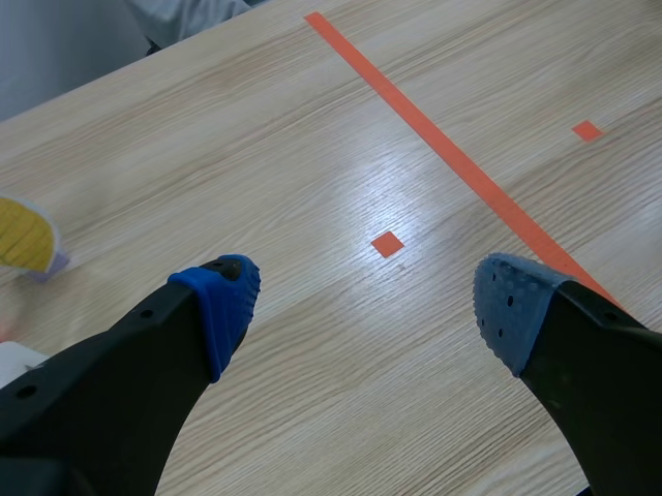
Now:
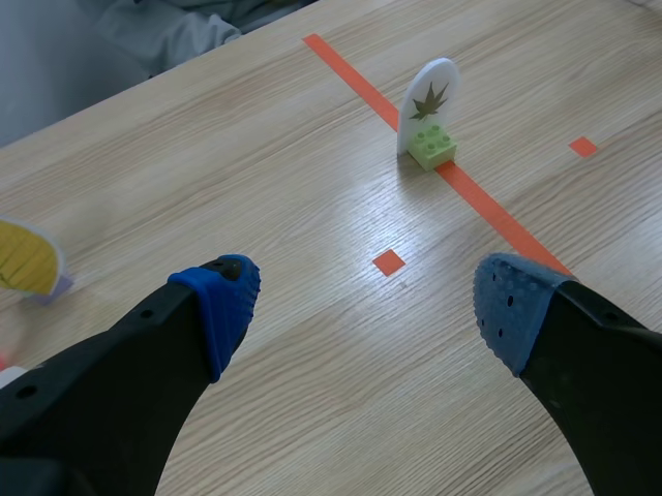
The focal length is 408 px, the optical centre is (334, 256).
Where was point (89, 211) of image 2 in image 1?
[86, 189]
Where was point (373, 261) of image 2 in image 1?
[372, 243]
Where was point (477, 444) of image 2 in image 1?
[472, 425]
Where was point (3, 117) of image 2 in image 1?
out of view
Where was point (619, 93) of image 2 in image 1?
[625, 76]
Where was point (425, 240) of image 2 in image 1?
[424, 222]
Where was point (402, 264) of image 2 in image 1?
[401, 245]
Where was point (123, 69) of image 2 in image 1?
[121, 48]
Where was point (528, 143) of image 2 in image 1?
[531, 126]
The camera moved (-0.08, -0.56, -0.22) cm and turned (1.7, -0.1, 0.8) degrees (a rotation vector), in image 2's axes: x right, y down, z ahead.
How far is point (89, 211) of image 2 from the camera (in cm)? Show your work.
Match in image 1: (86, 189)
Lens distortion: small
Without the rotation = (86, 189) rotated by (-1.7, 0.1, -0.8) degrees = (87, 205)
Parallax in y = 205 − 211 = -6 px, too small to triangulate
Depth ≈ 41.3 cm
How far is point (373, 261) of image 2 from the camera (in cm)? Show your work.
Match in image 1: (372, 243)
Lens distortion: small
Without the rotation = (372, 243) rotated by (-1.7, 0.1, -0.8) degrees = (373, 255)
Parallax in y = 255 − 261 = -6 px, too small to triangulate
Depth ≈ 34.2 cm
